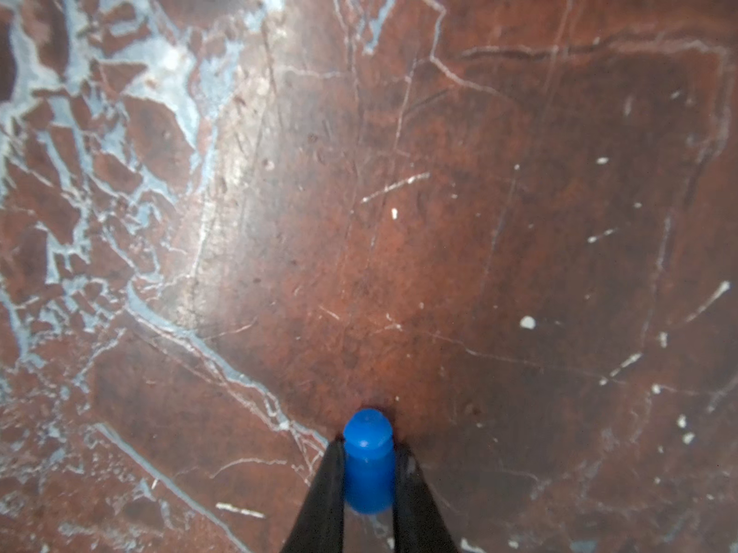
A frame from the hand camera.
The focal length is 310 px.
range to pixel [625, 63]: 3.1 inches
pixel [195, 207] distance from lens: 3.2 inches
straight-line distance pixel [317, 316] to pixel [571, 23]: 3.7 inches
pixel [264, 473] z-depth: 3.8 inches
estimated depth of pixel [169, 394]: 3.6 inches
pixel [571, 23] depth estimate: 3.0 inches
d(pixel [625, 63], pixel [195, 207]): 4.5 inches
